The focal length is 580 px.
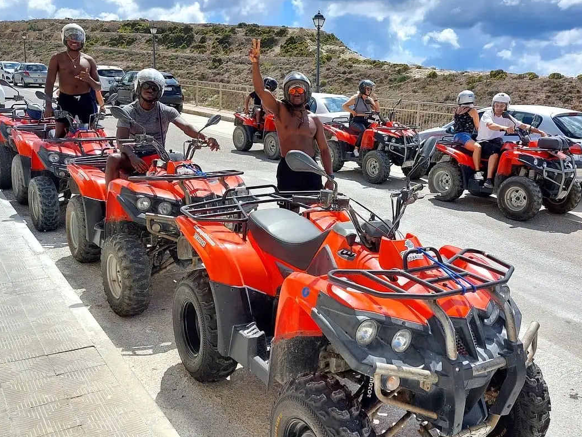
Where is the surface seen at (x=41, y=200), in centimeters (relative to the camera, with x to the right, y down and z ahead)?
(-294, -22, 703)

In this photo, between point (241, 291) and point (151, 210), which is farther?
point (151, 210)

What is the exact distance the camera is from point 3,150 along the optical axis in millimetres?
9108

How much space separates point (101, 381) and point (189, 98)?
29.4m

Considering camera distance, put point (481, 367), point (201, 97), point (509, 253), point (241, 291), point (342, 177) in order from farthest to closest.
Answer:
1. point (201, 97)
2. point (342, 177)
3. point (509, 253)
4. point (241, 291)
5. point (481, 367)

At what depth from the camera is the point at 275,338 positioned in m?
2.88

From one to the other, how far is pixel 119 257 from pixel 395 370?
3.00 metres

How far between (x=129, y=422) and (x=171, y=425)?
0.36 meters

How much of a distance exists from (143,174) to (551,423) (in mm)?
3974

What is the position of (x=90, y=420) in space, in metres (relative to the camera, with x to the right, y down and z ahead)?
(-1.05, 1.06, 3.14)

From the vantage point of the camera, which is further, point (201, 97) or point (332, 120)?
point (201, 97)

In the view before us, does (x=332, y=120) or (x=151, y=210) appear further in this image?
(x=332, y=120)

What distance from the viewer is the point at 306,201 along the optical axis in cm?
434

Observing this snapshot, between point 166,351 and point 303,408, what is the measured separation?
85.5 inches

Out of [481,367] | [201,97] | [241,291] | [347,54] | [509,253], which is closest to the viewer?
[481,367]

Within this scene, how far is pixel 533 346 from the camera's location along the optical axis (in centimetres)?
272

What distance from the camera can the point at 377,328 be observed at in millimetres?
2383

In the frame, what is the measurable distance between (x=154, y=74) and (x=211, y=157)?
777 centimetres

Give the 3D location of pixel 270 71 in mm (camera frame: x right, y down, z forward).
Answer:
(-1712, -12185, 48002)

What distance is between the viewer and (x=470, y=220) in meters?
8.60

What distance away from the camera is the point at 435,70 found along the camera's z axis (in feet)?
140

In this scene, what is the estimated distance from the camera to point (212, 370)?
3.62 meters

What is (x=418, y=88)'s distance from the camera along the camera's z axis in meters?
38.5
